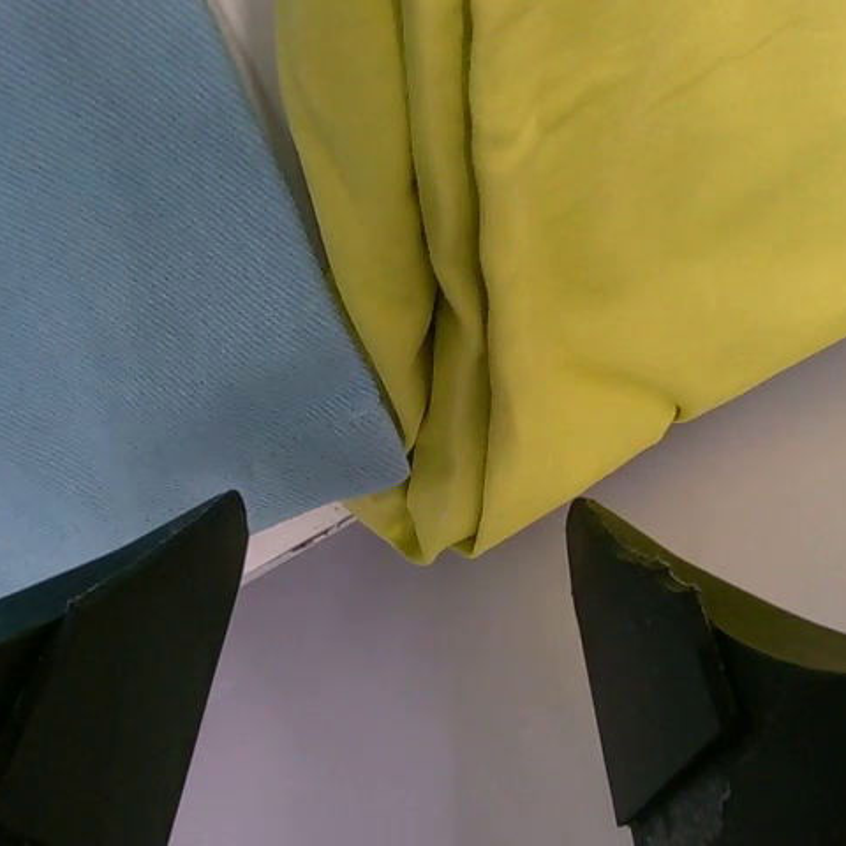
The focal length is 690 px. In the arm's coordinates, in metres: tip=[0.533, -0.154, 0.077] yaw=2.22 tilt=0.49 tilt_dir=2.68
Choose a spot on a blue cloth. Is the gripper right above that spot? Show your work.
Blue cloth: pixel (110, 342)
Spot straight below the gripper: (367, 448)
Gap right in the image ≈ -0.048 m
Gap up in the image ≈ 0.024 m
Image right, in the arm's axes = (cos(yaw), sin(yaw)) = (cos(2.22), sin(2.22)) = (-0.605, 0.797)
Image up, in the arm's axes = (-sin(yaw), cos(yaw)) = (-0.797, -0.605)
Move = gap right · image right + gap up · image up = -0.048 · (-0.605, 0.797) + 0.024 · (-0.797, -0.605) = (0.010, -0.053) m
Target = tip + move = (0.533, -0.154) + (0.010, -0.053) = (0.543, -0.207) m
Length of the move = √(0.010² + (-0.053)²) = 0.054 m
Lined up (within 0.02 m)? 0.054 ≥ 0.02, so no
